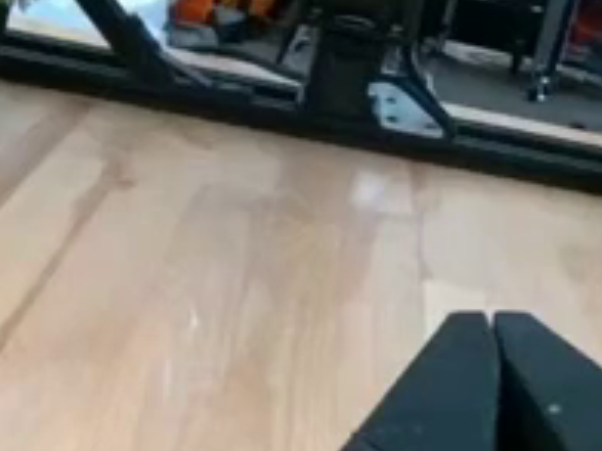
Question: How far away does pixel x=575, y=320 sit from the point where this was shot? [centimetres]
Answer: ~54.8 centimetres

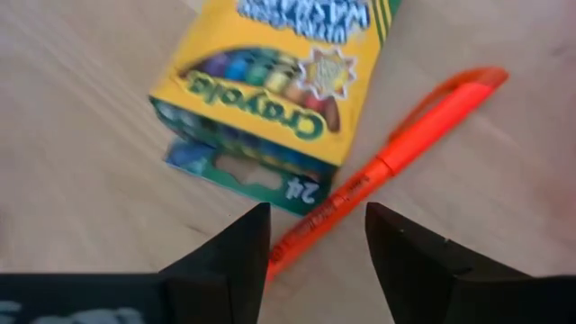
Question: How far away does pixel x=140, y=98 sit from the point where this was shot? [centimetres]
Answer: ~13.9 centimetres

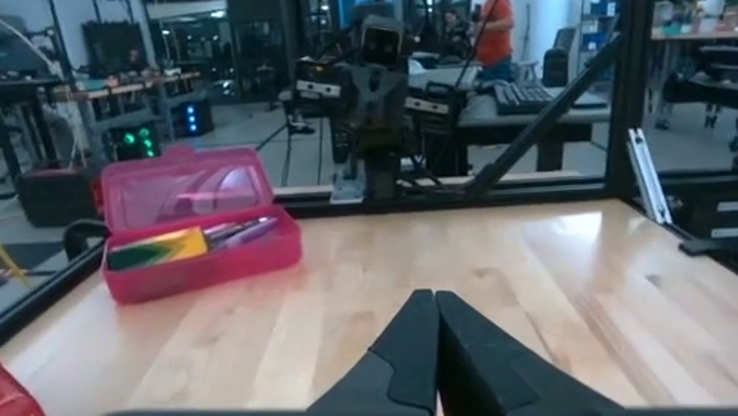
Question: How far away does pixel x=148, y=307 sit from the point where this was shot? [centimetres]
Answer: ~50.0 centimetres

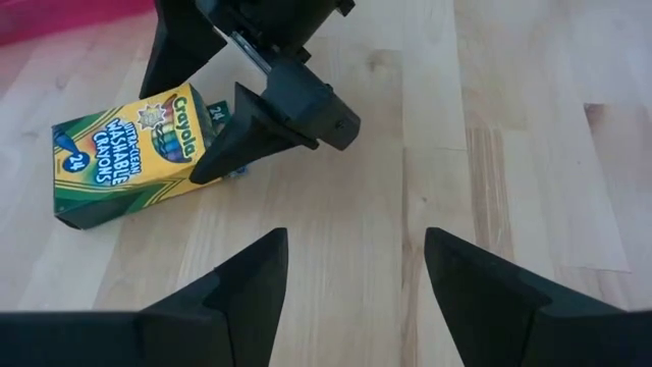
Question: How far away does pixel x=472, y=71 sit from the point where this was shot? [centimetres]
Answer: ~27.4 centimetres

